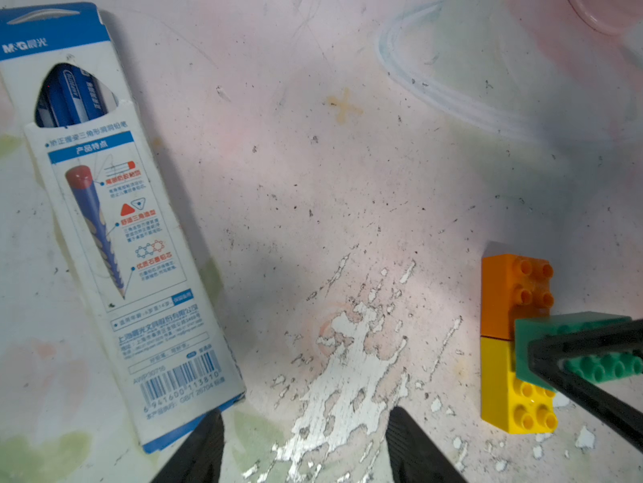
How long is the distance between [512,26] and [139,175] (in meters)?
0.283

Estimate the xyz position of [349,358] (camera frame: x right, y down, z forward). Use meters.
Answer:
(0.016, 0.063, 0.154)

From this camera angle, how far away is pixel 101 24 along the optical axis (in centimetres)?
13.2

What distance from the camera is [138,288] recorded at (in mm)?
117

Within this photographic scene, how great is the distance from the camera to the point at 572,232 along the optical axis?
0.697 feet

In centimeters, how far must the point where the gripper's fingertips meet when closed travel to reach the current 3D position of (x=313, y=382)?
5.7

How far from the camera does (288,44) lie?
0.176 metres

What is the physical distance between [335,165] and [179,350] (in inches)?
5.01

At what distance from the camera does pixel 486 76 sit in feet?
0.701

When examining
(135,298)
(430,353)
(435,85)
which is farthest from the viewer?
(435,85)

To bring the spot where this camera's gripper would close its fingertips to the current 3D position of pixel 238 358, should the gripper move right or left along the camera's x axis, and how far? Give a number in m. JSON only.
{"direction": "left", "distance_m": 0.039}

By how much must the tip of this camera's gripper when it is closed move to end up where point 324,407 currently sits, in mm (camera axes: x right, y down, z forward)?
(7, 31, 54)

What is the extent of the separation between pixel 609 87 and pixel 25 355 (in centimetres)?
43.1

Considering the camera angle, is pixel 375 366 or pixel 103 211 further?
pixel 375 366

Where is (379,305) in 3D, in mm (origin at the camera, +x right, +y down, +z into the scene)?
(34, 37, 164)

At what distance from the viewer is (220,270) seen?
0.143 meters

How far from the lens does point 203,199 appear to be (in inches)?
5.79

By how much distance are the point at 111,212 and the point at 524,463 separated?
0.900ft

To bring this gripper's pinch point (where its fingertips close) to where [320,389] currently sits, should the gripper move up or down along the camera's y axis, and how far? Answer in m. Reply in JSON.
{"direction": "down", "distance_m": 0.022}

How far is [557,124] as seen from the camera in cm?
22.5

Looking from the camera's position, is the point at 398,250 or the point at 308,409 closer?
the point at 308,409

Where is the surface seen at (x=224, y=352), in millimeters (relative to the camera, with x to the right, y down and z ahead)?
(-46, 49, 123)

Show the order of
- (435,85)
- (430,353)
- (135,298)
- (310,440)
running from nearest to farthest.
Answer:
1. (135,298)
2. (310,440)
3. (430,353)
4. (435,85)

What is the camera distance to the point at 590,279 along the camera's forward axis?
210mm

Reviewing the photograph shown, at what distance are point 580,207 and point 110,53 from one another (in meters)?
0.317

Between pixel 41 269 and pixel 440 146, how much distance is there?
0.781ft

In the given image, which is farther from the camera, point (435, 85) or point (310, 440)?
point (435, 85)
